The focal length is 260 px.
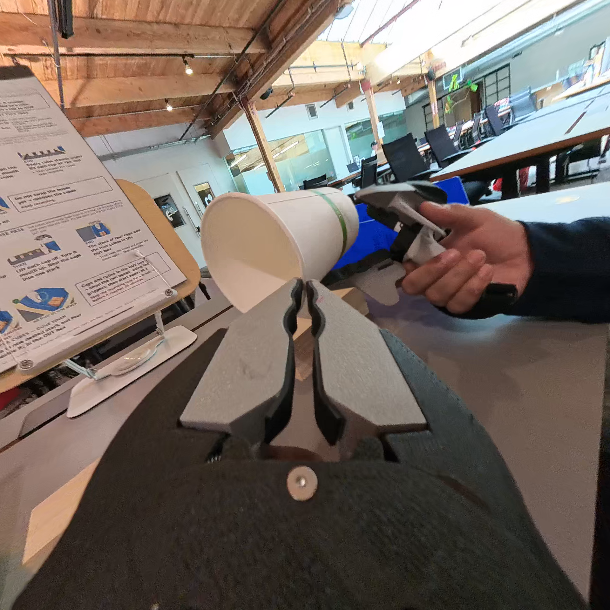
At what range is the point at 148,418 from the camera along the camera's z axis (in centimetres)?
6.5

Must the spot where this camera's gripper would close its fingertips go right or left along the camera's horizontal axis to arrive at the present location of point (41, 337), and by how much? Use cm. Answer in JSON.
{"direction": "left", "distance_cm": 35.9}

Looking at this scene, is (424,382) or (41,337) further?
(41,337)

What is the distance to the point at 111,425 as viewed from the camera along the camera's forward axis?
34.7 centimetres

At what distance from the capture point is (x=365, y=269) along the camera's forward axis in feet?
0.860

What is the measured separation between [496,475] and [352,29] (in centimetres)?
717.4

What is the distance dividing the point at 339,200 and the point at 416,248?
10.6 centimetres

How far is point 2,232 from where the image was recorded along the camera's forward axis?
1.170ft

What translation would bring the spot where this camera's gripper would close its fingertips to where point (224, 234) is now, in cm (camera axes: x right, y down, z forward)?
(-5.7, -3.6, 3.0)

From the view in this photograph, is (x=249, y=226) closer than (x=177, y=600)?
No

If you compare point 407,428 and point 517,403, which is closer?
point 407,428

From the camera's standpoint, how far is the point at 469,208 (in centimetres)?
22.9

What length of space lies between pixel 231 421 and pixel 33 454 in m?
0.489

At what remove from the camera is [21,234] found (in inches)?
14.43

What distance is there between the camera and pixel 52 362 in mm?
349

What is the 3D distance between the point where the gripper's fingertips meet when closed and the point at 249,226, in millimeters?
60

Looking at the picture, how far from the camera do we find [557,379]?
189 mm

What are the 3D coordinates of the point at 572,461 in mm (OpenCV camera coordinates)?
(152, 89, 146)

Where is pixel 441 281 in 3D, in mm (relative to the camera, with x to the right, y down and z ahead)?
(124, -22, 231)

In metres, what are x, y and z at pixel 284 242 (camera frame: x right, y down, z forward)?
(-0.014, -0.042, 0.172)

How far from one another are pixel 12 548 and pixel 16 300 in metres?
0.286

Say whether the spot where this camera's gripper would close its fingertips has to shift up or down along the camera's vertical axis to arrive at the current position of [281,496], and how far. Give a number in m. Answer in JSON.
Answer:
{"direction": "down", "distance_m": 0.050}

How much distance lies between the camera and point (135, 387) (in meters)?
0.421

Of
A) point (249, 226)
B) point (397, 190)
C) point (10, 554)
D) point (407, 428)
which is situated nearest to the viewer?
point (407, 428)

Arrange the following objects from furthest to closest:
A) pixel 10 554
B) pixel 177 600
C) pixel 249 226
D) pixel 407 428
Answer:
1. pixel 10 554
2. pixel 249 226
3. pixel 407 428
4. pixel 177 600

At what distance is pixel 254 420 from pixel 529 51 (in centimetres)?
813.6

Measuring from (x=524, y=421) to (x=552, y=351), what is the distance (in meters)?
0.079
